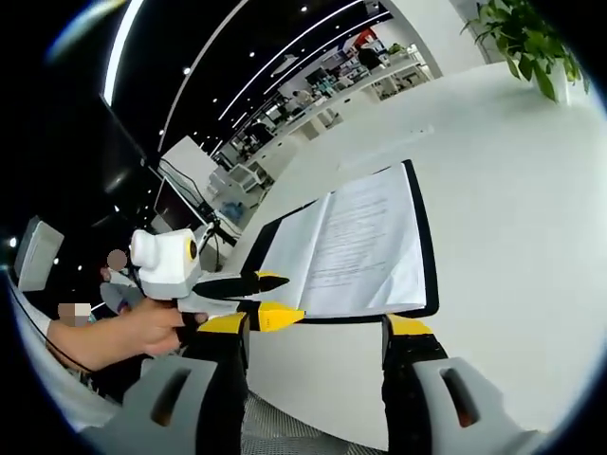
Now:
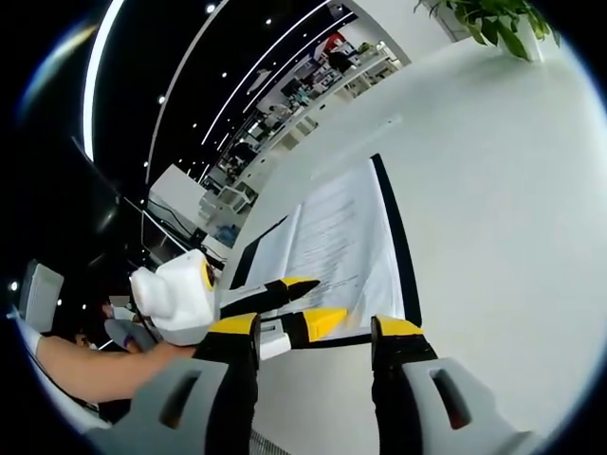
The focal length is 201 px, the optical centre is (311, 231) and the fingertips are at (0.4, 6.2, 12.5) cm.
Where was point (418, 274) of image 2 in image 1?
[439, 269]
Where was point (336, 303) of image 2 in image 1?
[362, 284]
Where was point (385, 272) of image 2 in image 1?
[412, 262]
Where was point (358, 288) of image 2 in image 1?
[385, 273]
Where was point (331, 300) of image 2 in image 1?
[358, 282]
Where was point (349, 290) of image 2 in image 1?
[376, 274]
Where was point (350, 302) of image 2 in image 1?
[375, 285]
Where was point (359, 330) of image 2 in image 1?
[384, 308]
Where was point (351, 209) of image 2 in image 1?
[383, 205]
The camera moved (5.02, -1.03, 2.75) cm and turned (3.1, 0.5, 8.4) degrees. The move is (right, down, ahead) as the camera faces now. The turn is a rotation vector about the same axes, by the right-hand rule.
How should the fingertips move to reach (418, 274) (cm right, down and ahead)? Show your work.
Match in image 1: (439, 269)
Lens distortion: too large to triangulate
Estimated depth ≈ 16.6 cm
Right of the camera ≈ 10.0 cm
Down from the camera ≈ 4.0 cm
From the fingertips = (right, down, depth) - fingertips = (10.0, 4.0, 16.6) - (0.4, 6.2, 12.5) = (9.6, -2.2, 4.1) cm
If I closed now, would that point be between the fingertips? no
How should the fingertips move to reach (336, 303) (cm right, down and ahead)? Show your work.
Match in image 1: (362, 284)
Lens distortion: too large to triangulate
Estimated depth ≈ 20.8 cm
Right of the camera ≈ 2.7 cm
Down from the camera ≈ 7.8 cm
From the fingertips = (right, down, depth) - fingertips = (2.7, 7.8, 20.8) - (0.4, 6.2, 12.5) = (2.3, 1.6, 8.3) cm
If I closed now, would that point be between the fingertips? no
